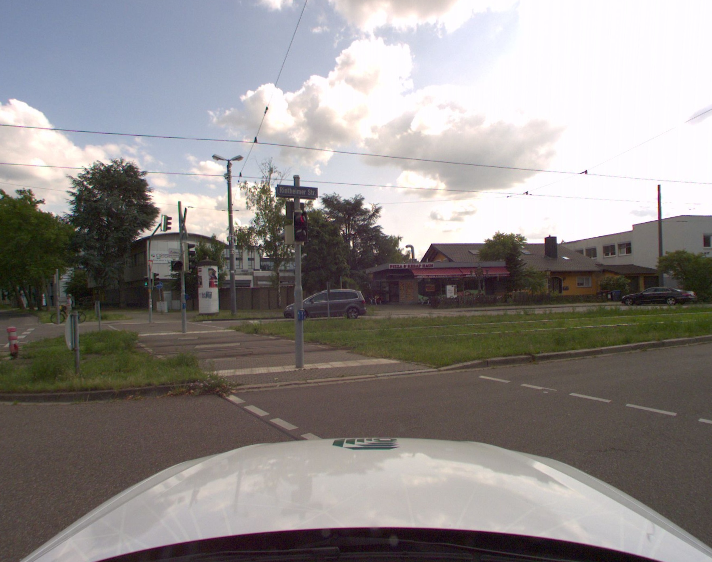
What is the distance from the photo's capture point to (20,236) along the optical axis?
1471 inches

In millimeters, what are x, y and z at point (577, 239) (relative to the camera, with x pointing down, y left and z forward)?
(-6234, -34100, 60100)

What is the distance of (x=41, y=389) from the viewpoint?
5762 mm

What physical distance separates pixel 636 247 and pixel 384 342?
178 feet

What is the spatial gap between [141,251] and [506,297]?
143 ft

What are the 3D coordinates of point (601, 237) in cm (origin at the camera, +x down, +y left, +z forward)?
(-608, -3521, 5619)

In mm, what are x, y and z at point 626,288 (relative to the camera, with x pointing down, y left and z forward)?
(744, -25896, 37348)

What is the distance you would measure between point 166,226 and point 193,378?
17892 millimetres

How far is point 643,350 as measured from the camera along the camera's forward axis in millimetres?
8549

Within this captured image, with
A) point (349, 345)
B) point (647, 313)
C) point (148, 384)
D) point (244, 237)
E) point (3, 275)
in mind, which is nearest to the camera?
point (148, 384)

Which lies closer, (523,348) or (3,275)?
(523,348)

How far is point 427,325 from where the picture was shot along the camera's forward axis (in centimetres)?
1628

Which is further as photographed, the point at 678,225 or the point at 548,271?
the point at 678,225

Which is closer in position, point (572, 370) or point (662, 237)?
point (572, 370)

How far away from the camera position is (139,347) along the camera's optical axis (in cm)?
1183

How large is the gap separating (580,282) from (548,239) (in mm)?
6449

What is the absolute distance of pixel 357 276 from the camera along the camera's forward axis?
2363 inches

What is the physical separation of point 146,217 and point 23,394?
151ft

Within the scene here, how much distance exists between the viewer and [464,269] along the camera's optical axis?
1474 inches

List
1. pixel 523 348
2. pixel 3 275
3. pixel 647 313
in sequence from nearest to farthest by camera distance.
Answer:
pixel 523 348 < pixel 647 313 < pixel 3 275

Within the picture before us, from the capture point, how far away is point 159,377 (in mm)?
6066

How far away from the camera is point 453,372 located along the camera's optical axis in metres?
6.91

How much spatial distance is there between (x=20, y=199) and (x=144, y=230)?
1125cm
